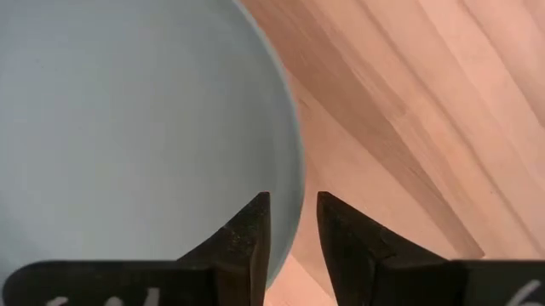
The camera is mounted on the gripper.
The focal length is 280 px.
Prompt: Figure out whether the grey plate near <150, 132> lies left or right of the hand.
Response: Left.

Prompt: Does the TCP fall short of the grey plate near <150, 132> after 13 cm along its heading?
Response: No.

